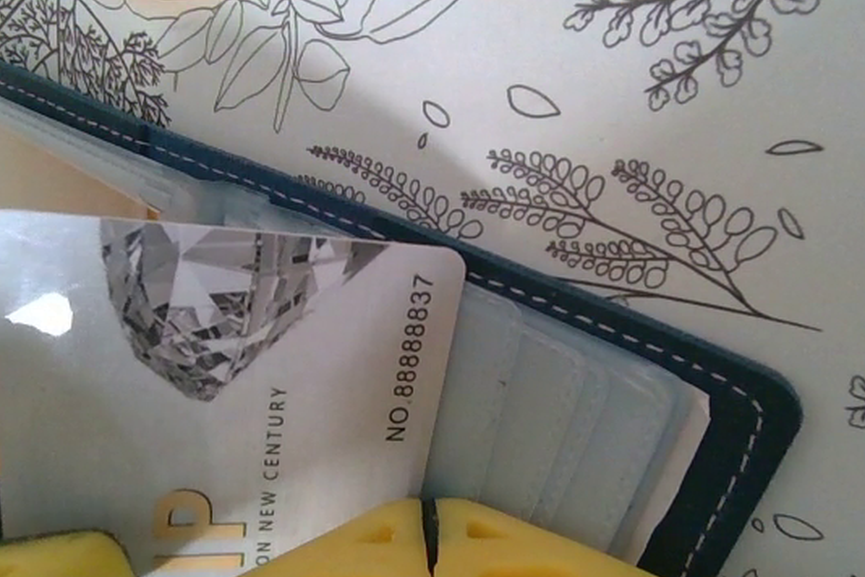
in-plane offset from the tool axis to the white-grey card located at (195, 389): Left 3 centimeters, then up 3 centimeters
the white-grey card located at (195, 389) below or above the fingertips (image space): Above
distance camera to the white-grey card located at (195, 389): 8 centimeters
